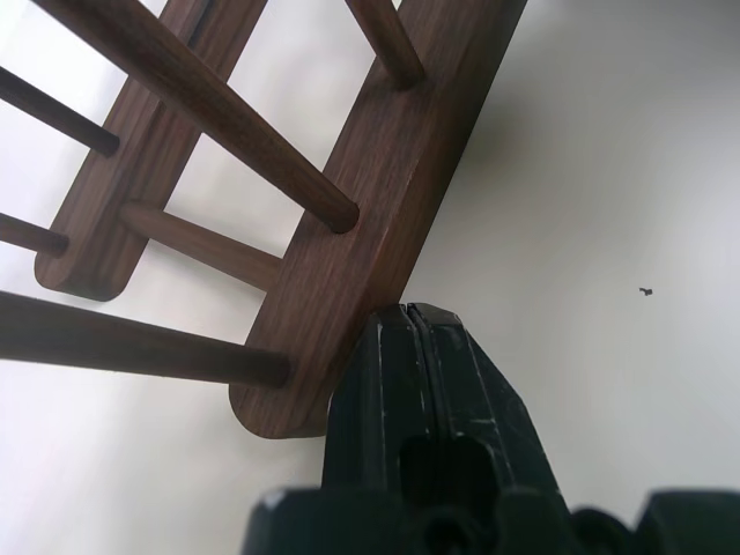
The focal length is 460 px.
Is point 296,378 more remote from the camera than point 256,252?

No

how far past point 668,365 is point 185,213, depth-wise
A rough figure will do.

Point 185,213 is 9 centimetres farther back.

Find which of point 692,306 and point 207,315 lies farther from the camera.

That would be point 207,315.

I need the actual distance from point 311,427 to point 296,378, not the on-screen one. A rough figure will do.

It comes to 1 centimetre.

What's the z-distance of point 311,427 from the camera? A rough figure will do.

That's 10 centimetres.

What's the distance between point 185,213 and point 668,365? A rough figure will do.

~16 centimetres

